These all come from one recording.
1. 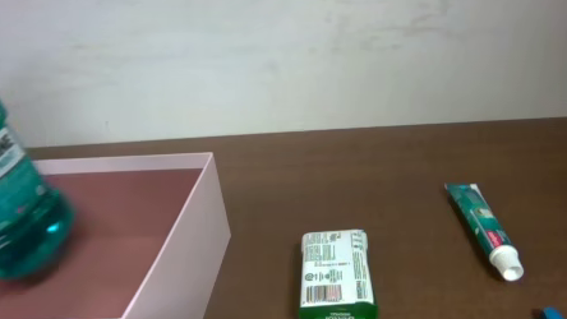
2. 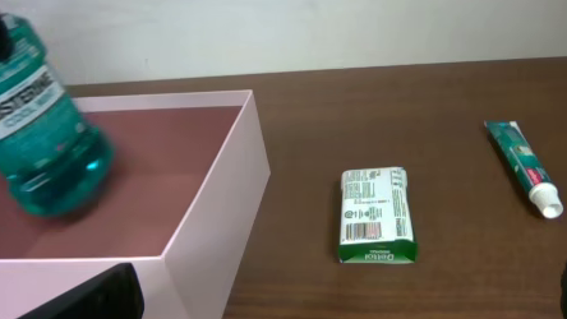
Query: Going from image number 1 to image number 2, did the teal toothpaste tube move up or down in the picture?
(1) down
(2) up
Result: 2
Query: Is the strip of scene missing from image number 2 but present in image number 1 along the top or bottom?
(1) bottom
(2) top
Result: 2
